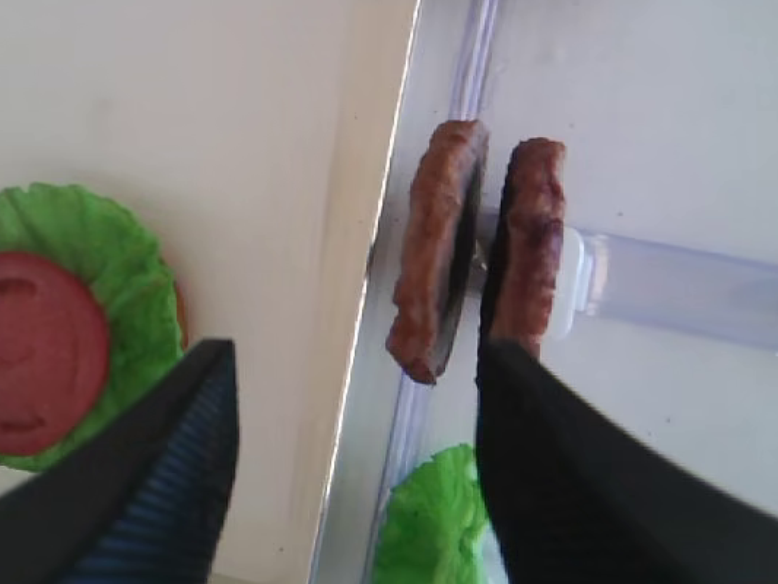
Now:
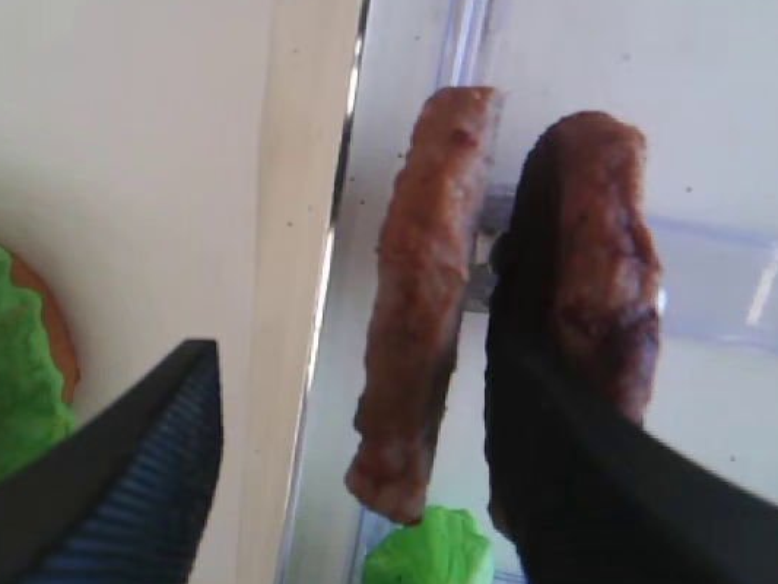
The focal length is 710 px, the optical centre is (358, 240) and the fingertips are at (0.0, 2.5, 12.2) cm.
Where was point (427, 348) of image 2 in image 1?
[437, 240]
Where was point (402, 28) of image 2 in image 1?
[425, 105]
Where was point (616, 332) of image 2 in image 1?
[537, 226]
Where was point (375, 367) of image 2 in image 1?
[406, 260]
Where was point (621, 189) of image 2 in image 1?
[546, 164]
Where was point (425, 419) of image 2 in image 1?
[435, 291]
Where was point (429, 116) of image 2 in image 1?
[440, 131]
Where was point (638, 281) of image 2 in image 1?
[551, 204]
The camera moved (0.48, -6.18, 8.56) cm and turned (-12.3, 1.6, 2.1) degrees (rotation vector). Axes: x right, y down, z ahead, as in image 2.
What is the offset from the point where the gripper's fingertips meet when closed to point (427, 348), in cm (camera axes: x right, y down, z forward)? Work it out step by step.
In image 1: (437, 240)
Lens distortion: small
Corrected for the turn = (437, 240) rotated by (12.3, -1.6, -2.1) degrees = (416, 83)
Parallax in y = 83 - 348 = -265 px
Pixels from centre = 83 - 240 = -157 px
Depth = (focal length * move down - pixels from centre * move ahead) / parallax = (710 * (-6.18) - (-157) * 8.56) / (-265) = (-4387.8 - (-1343.92)) / (-265) = -3043.88 / (-265) = 11.5 cm
Right of the camera = (x - centre x) * depth / focal length = (427 - 358) * 11.5 / 710 = 1.1 cm
Down from the camera = (y - centre y) * depth / focal length = (348 - 240) * 11.5 / 710 = 1.7 cm
From the fingertips = (right, down, depth) - fingertips = (1.1, 1.7, 11.5) - (0.0, 2.5, 12.2) = (1.1, -0.8, -0.7) cm
If I closed now, would that point be between the fingertips? yes
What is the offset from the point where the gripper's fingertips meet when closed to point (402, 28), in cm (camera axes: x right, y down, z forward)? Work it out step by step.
In image 1: (425, 105)
Lens distortion: small
Corrected for the turn = (425, 105) rotated by (12.3, -1.6, -2.1) degrees = (401, -64)
Parallax in y = -64 - 28 = -92 px
Pixels from centre = -64 - 240 = -304 px
Depth = (focal length * move down - pixels from centre * move ahead) / parallax = (710 * (-6.18) - (-304) * 8.56) / (-92) = (-4387.8 - (-2602.24)) / (-92) = -1785.56 / (-92) = 19.4 cm
Right of the camera = (x - centre x) * depth / focal length = (402 - 358) * 19.4 / 710 = 1.2 cm
Down from the camera = (y - centre y) * depth / focal length = (28 - 240) * 19.4 / 710 = -5.8 cm
From the fingertips = (right, down, depth) - fingertips = (1.2, -5.8, 19.4) - (0.0, 2.5, 12.2) = (1.2, -8.3, 7.2) cm
If I closed now, would that point be between the fingertips? no
